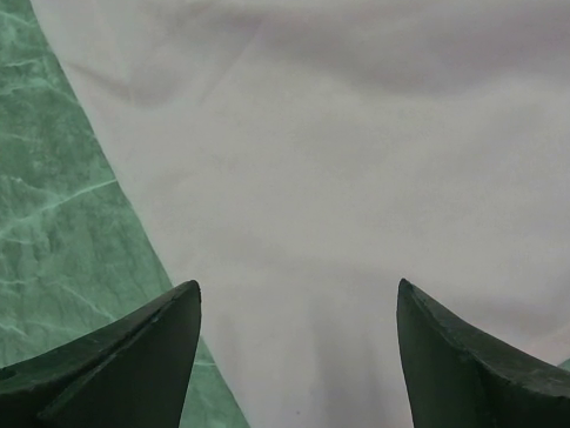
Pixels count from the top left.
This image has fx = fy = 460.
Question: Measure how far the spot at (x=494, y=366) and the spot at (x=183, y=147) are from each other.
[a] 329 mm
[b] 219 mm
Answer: [b]

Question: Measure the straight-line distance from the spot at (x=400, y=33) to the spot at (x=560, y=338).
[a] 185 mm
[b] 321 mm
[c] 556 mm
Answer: [a]

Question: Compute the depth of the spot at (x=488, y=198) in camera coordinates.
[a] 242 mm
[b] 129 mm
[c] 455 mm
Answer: [a]

